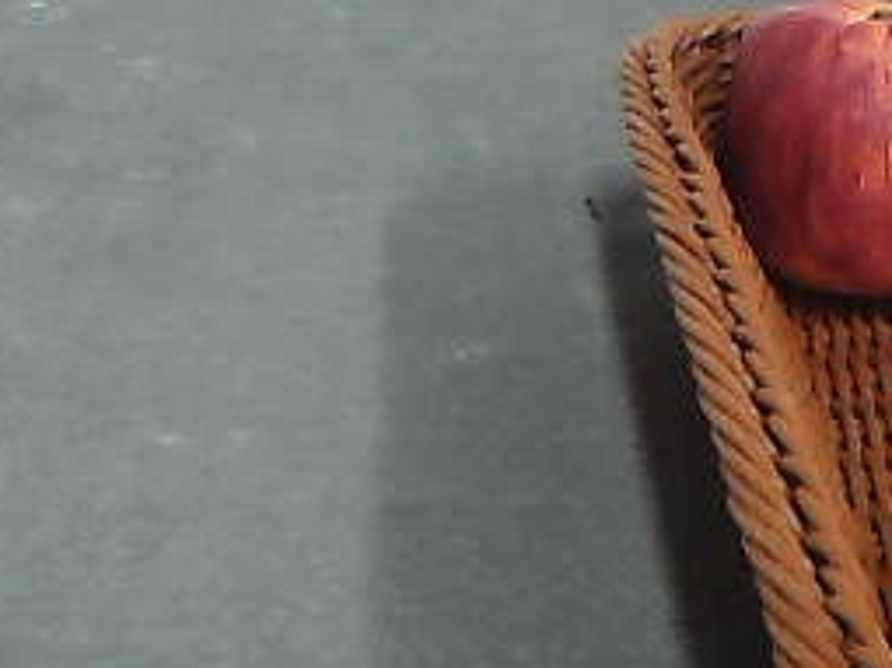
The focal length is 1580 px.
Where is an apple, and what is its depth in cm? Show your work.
Location: (879, 113)
Opposite edges: (874, 1), (874, 295)
Apparent span = 295 - 1 = 294 px
Actual span ≈ 6.8 cm
Distance = focal length · actual span / apparent span = 1580 · 6.8 / 294 = 36.5 cm
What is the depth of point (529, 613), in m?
0.319
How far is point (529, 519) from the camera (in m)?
0.346
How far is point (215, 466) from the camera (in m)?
0.366
